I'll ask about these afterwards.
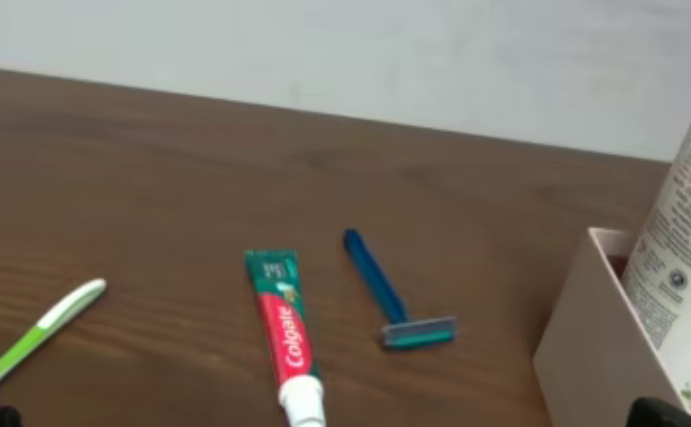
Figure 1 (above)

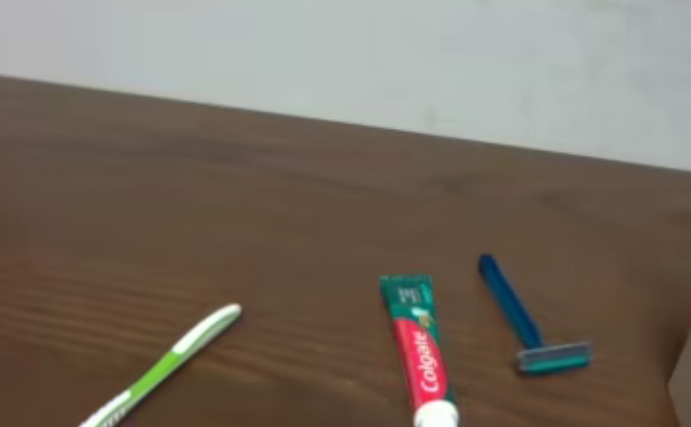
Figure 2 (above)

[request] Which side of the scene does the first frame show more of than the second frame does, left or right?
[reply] Right
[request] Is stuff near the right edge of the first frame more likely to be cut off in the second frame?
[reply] Yes
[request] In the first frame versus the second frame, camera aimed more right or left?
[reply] Right
